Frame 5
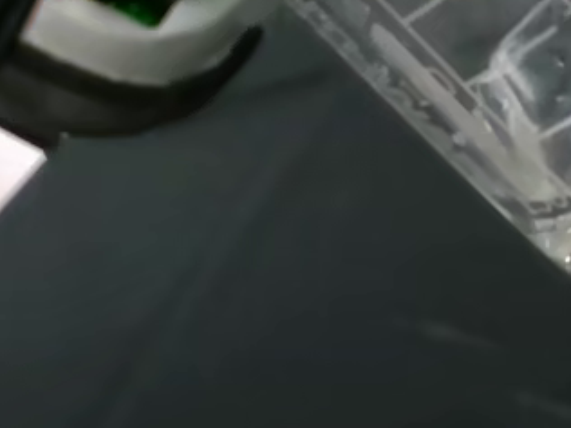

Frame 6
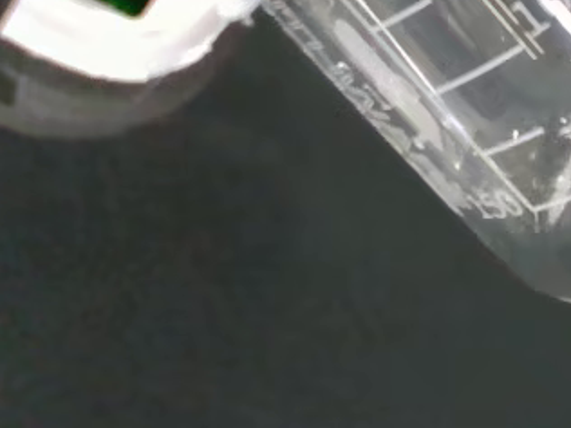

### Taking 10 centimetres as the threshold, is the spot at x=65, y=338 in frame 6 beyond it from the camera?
yes

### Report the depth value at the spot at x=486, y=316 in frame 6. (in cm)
28.3 centimetres

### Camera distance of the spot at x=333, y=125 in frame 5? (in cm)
55.5 centimetres

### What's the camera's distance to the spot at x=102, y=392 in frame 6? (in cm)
25.7 centimetres

